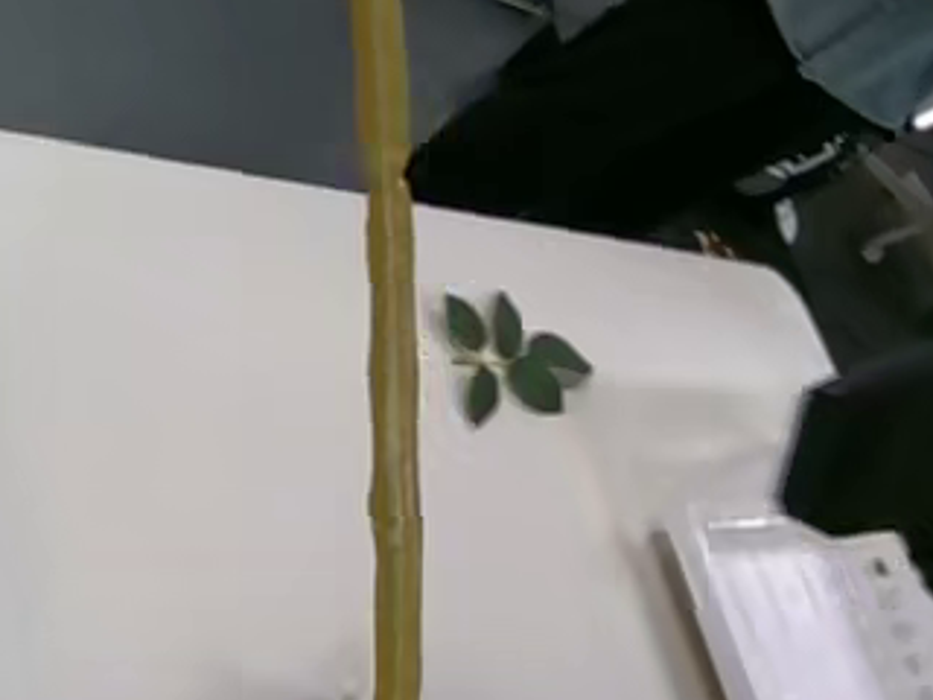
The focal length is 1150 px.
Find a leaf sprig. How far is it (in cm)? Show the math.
Pixel: (543, 374)
Endpoints: (510, 299), (529, 408)
Size in the image = √((529 − 510)² + (408 − 299)²) = 111 px
Actual size ≈ 8.1 cm
Distance = focal length × actual size / size in the image = 1150 × 8.1 / 111 = 83.9 cm
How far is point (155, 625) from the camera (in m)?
0.52
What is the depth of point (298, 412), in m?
0.64
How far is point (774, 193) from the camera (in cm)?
261.1
